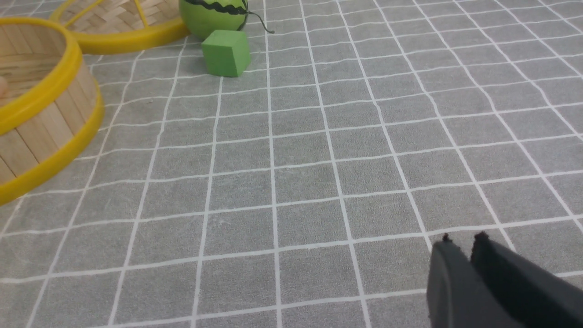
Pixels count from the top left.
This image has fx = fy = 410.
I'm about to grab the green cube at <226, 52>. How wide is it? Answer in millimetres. 49
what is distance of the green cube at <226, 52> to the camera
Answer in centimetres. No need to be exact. 42
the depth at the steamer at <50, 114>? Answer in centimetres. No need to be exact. 32
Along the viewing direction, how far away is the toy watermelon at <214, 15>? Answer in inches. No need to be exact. 18
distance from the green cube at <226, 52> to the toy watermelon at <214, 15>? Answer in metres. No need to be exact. 0.07
